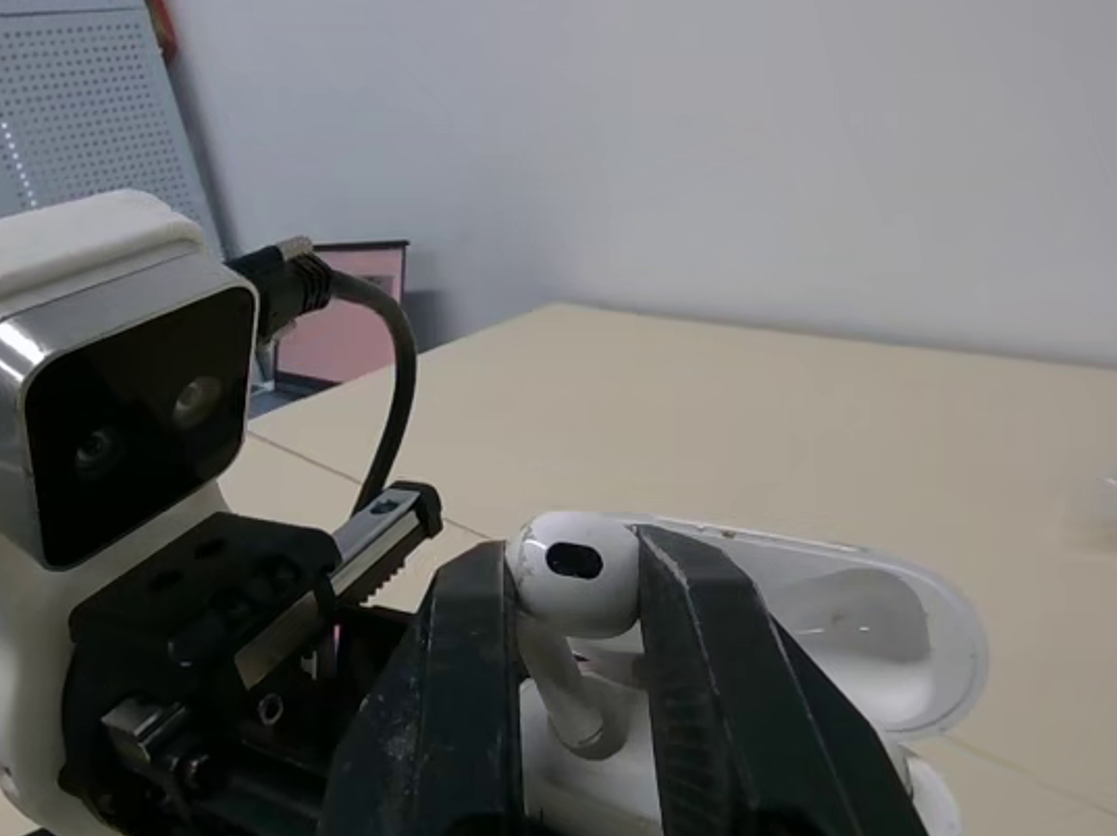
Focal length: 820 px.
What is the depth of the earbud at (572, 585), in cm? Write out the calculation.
Physical span ≈ 1.5 cm
Edge pixels: (572, 512), (572, 635)
Span in pixels = 635 - 512 = 123 px
Depth = focal length × physical span / span in pixels = 820 × 1.5 / 123 = 10.0 cm
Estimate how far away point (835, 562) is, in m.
0.094
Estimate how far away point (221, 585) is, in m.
0.132
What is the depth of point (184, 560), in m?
0.138
